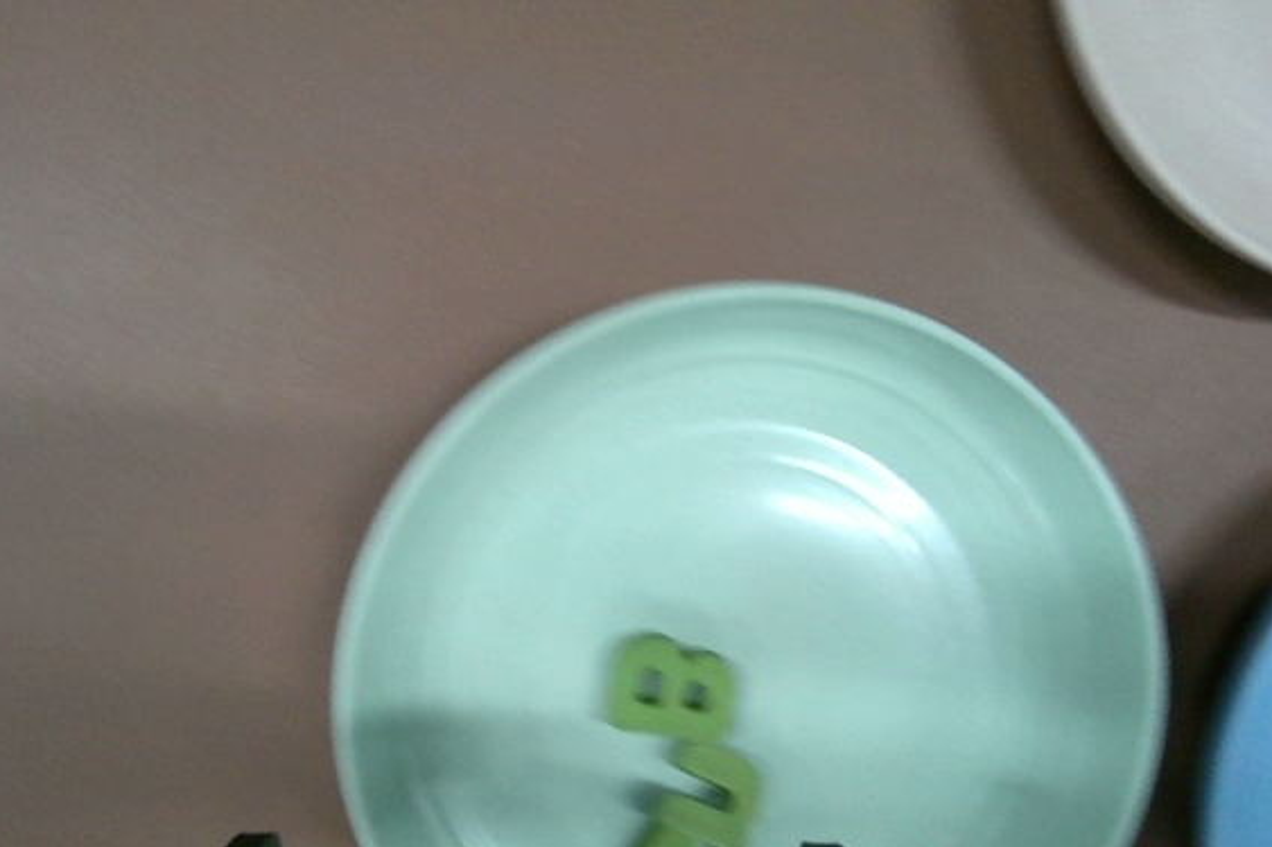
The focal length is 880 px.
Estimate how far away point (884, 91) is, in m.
0.218
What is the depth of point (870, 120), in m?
0.219
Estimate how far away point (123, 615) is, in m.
0.224
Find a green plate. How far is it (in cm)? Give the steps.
Pixel: (798, 484)
Edge pixels: (350, 816), (1134, 533)
Apparent size = sqrt((1134 - 350)**2 + (816 - 533)**2) = 834 px
Physical size ~ 19.6 cm
Distance = focal length * physical size / apparent size = 880 * 19.6 / 834 = 20.7 cm
